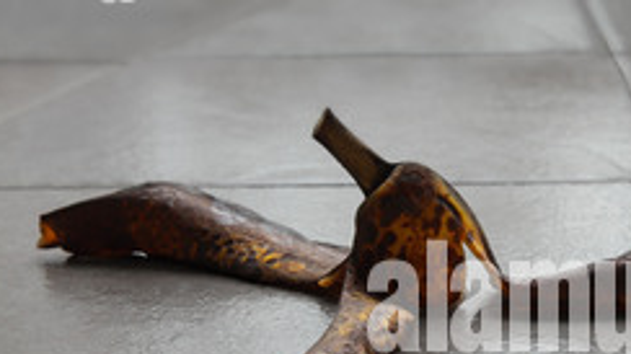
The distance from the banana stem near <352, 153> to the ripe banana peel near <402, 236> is 0.029 m.
